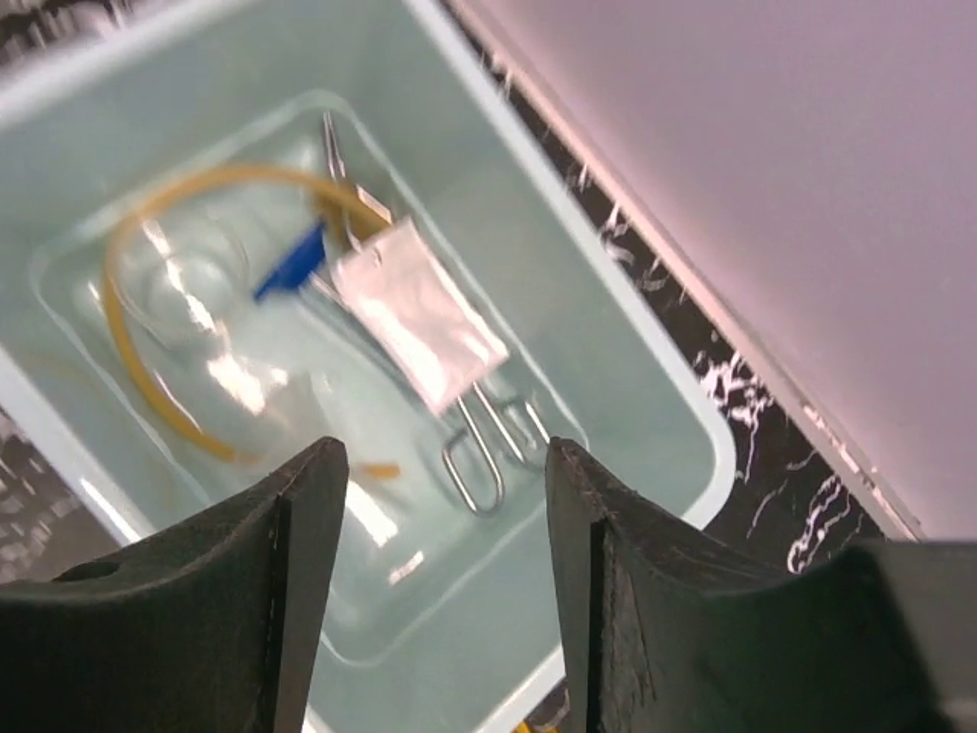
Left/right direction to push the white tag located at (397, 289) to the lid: right.
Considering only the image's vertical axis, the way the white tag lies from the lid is down.
